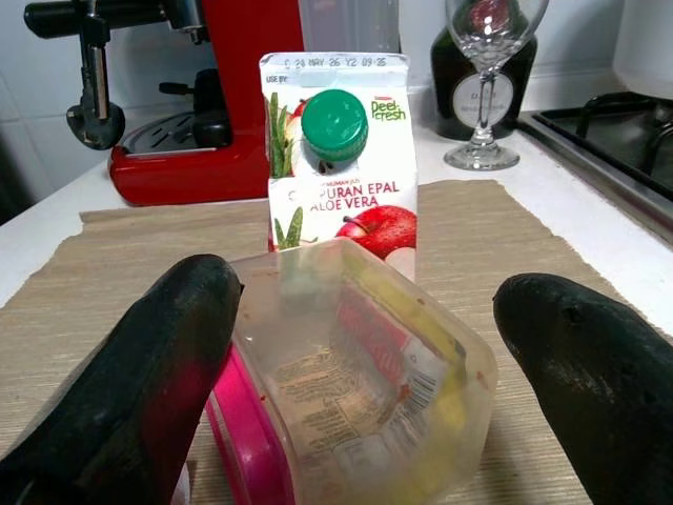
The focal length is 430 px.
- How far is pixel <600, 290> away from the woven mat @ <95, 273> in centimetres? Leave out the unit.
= 29.2
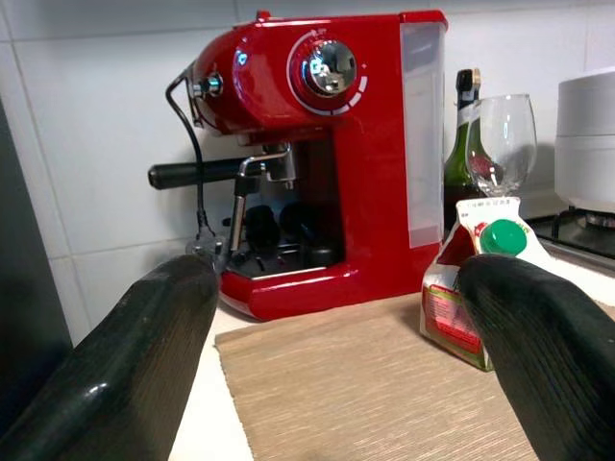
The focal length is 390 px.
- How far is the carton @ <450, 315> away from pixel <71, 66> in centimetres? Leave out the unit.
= 53.9
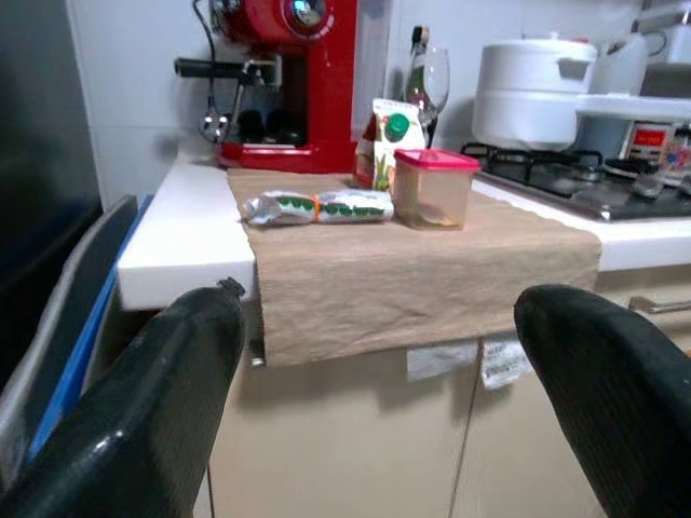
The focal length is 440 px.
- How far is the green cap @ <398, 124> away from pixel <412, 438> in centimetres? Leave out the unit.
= 37.1
